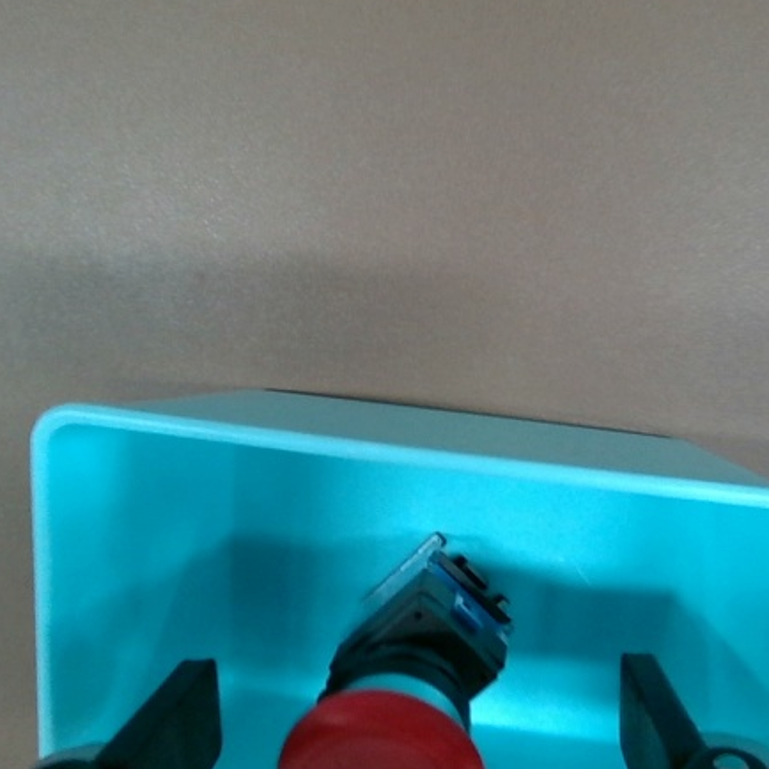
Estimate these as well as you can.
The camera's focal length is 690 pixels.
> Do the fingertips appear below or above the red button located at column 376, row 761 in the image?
Above
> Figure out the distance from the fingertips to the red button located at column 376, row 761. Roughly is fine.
About 5 centimeters
